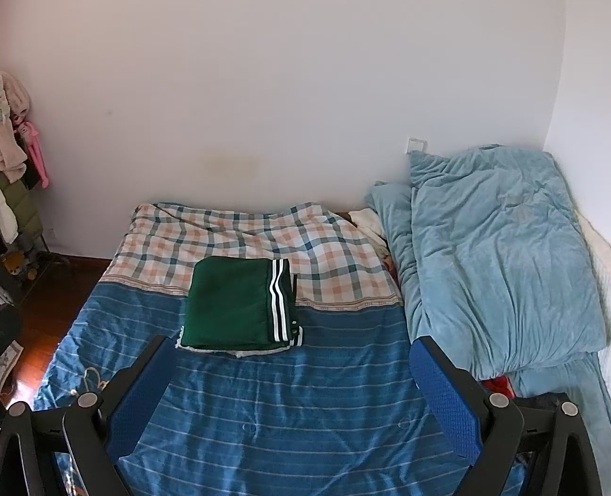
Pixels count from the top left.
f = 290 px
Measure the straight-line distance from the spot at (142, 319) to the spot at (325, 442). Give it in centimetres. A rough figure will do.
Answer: 72 centimeters
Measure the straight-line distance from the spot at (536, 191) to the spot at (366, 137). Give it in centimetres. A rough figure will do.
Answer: 84 centimeters
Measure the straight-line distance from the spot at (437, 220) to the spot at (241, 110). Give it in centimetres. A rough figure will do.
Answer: 93 centimeters
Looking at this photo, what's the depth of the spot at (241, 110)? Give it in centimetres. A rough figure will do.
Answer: 111 centimeters
